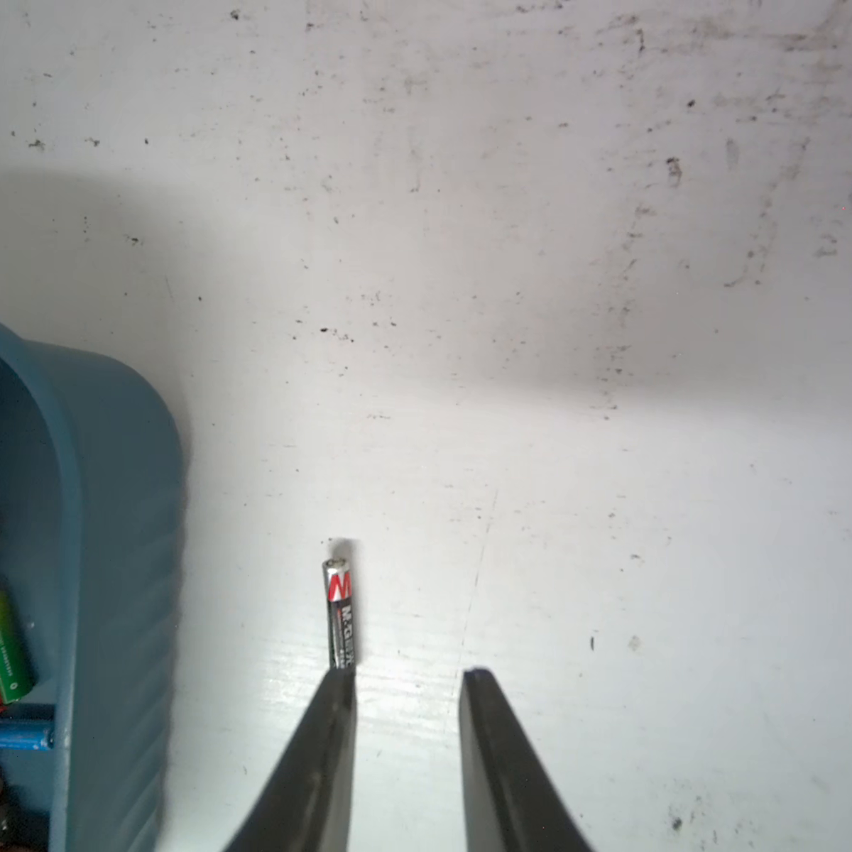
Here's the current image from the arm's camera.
### How far is the storage box at [111, 516] displaced vertically from the end effector's aim, in the end effector frame?
0.3 centimetres up

### How far away along the pointing direction is the storage box at [111, 516] from the gripper fingertips?
5.1 centimetres

